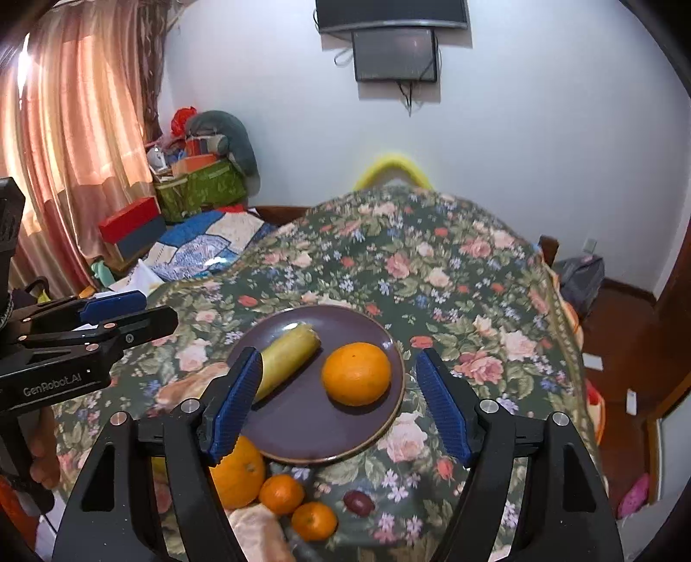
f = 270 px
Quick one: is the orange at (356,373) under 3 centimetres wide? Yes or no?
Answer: No
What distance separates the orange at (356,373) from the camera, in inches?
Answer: The orange at (356,373) sits about 8.7 inches away.
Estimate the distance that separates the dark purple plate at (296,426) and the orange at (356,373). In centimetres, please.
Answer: 8.0 centimetres or so.
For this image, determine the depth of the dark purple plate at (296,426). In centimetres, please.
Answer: The camera is 22.7 centimetres from the dark purple plate at (296,426).
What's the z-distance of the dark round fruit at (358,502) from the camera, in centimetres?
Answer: Approximately 15.5 centimetres.
